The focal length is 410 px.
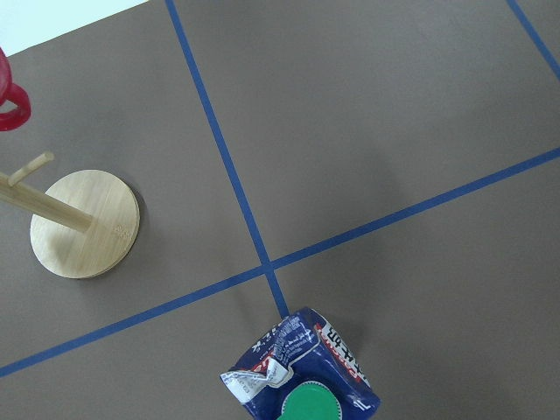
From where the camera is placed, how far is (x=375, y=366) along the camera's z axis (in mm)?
408

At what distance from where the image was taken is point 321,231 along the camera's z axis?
44.8 cm

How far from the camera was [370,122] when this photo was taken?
47.5 cm

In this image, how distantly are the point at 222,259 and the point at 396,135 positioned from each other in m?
0.24

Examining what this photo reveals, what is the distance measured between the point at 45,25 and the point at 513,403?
724mm

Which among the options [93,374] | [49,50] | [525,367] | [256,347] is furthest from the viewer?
[49,50]

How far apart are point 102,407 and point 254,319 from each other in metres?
0.18

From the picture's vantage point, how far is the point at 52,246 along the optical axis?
45.7 cm

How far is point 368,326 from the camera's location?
41.8 cm

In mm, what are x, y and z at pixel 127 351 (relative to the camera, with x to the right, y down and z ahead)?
(-163, 148, 433)

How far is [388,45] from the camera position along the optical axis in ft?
1.64

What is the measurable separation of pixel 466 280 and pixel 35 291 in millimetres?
471

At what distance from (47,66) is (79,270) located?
285 millimetres

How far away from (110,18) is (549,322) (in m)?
0.64

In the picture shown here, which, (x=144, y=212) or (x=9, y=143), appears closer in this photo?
(x=144, y=212)

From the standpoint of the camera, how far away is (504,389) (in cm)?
39.2

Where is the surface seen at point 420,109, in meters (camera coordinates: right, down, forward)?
(0.163, -0.119, 0.474)

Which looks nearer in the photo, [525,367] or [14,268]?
[525,367]

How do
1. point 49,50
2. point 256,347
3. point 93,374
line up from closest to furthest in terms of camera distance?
point 256,347 → point 93,374 → point 49,50

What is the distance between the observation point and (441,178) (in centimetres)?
45.0

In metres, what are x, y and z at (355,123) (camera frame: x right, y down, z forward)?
(0.088, -0.104, 0.476)

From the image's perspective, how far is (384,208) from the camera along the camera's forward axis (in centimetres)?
44.8

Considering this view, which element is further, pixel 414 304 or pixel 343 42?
pixel 343 42
